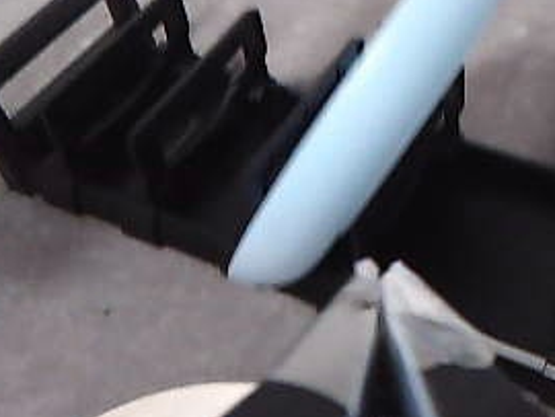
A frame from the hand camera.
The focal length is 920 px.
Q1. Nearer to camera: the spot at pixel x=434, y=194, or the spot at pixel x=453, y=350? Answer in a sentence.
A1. The spot at pixel x=453, y=350 is nearer.

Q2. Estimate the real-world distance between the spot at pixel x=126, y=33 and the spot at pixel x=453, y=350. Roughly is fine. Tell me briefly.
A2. About 401 mm, straight-line.

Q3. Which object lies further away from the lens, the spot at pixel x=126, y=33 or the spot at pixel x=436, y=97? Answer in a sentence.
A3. The farther one is the spot at pixel x=126, y=33.

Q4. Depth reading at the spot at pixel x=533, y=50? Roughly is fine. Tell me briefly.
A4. 521 mm from the camera.

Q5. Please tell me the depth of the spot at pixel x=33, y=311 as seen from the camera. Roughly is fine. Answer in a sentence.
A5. It's roughly 472 mm from the lens.

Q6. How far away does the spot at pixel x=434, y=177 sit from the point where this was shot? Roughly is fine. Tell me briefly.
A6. Roughly 454 mm.

